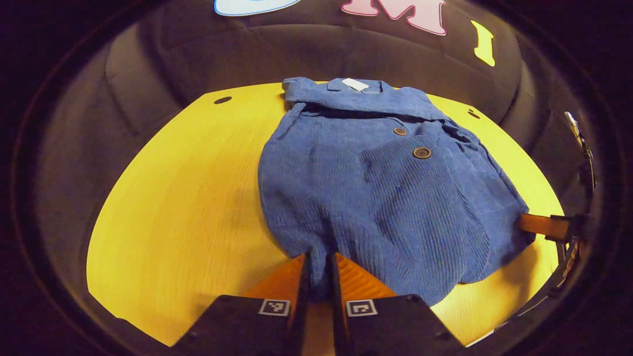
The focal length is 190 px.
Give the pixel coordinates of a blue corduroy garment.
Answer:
(377, 182)

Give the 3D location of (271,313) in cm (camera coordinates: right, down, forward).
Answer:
(-2.0, 6.5, 5.8)

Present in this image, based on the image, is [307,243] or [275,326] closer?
[275,326]

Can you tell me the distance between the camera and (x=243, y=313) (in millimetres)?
56

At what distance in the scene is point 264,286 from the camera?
87 mm

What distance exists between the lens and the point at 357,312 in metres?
0.060

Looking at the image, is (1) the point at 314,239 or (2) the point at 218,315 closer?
(2) the point at 218,315

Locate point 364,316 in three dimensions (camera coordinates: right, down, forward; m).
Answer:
(0.020, 0.065, 0.056)

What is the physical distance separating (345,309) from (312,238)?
78mm

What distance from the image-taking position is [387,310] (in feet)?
0.190

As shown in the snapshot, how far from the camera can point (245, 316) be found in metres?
0.054

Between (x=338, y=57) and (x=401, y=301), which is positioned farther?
(x=338, y=57)

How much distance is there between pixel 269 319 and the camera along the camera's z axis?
5.5cm

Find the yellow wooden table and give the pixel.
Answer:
(178, 212)

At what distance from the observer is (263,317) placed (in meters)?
0.055

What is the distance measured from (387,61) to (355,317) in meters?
0.545

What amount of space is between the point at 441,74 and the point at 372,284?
530mm

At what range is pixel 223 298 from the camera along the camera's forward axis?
66mm

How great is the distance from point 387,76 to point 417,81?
0.082m
